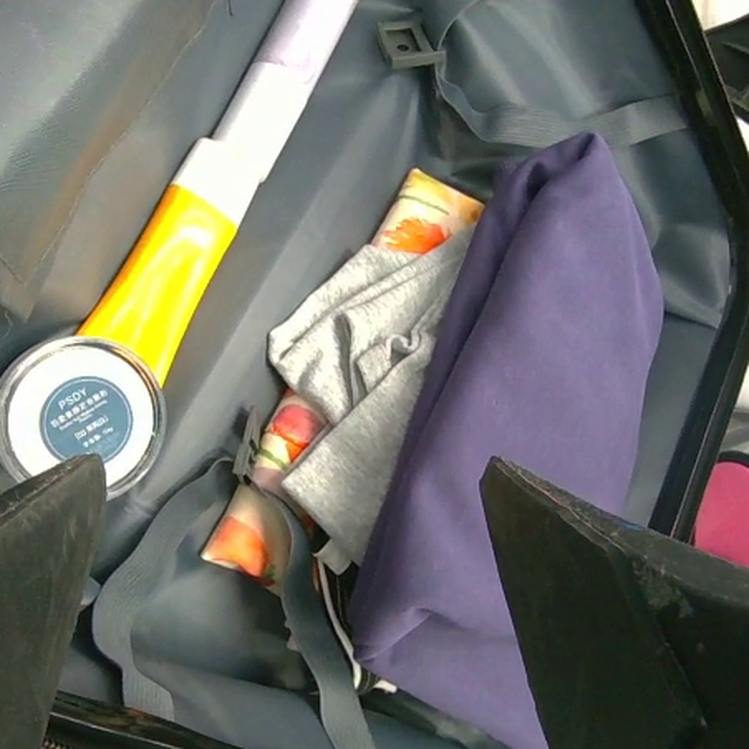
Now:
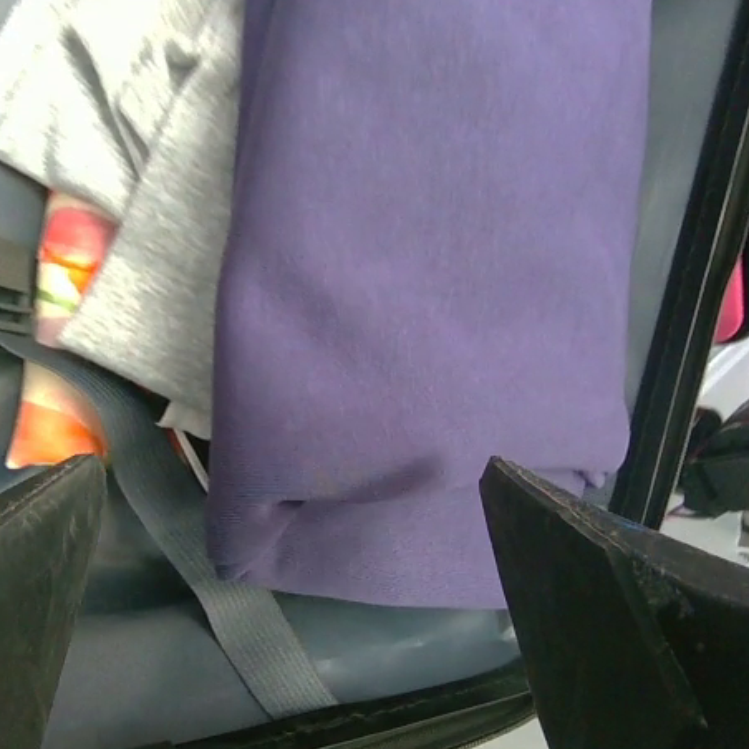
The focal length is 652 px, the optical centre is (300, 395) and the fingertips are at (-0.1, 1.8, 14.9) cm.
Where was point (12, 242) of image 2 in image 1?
[260, 418]
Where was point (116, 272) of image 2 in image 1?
[323, 452]
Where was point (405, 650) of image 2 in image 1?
out of view
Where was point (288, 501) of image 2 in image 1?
[424, 610]
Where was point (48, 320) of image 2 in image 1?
[266, 469]
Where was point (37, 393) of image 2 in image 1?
[242, 513]
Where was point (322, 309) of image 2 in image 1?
[461, 504]
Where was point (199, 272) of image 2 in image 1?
[373, 466]
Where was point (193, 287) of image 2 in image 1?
[366, 473]
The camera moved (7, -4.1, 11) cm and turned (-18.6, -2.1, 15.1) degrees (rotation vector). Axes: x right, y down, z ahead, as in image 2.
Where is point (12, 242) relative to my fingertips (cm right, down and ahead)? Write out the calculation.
Match in image 1: (260, 418)
Lens distortion: small
Corrected for the turn = (260, 418) rotated by (18.6, 2.1, -15.1) degrees = (262, 211)
Parallax in x = 262 − 12 = 250 px
Pixels from centre = 262 − 300 = -38 px
Depth = (focal length × move right − pixels from centre × move ahead) / parallax = (652 × 7 − (-38) × 11) / 250 = (4564 − (-418)) / 250 = 4982 / 250 = 19.9 cm
Right of the camera = (x − centre x) × depth / focal length = (12 − 300) × 19.9 / 652 = -8.8 cm
Down from the camera = (y − centre y) × depth / focal length = (242 − 395) × 19.9 / 652 = -4.7 cm
Offset = (right, down, depth) − fingertips = (-8.8, -4.7, 19.9) − (-0.1, 1.8, 14.9) = (-8.7, -6.5, 5.0) cm
Would closing now pinch that exact spot? no
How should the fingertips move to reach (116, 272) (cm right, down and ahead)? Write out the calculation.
Match in image 1: (323, 452)
Lens distortion: small
Corrected for the turn = (323, 452) rotated by (18.6, 2.1, -15.1) degrees = (334, 228)
Parallax in x = 334 − 116 = 218 px
Pixels from centre = 334 − 300 = 34 px
Depth = (focal length × move right − pixels from centre × move ahead) / parallax = (652 × 7 − 34 × 11) / 218 = (4564 − 374) / 218 = 4190 / 218 = 19.2 cm
Right of the camera = (x − centre x) × depth / focal length = (116 − 300) × 19.2 / 652 = -5.4 cm
Down from the camera = (y − centre y) × depth / focal length = (272 − 395) × 19.2 / 652 = -3.6 cm
Offset = (right, down, depth) − fingertips = (-5.4, -3.6, 19.2) − (-0.1, 1.8, 14.9) = (-5.3, -5.4, 4.3) cm
Would closing now pinch that exact spot? no
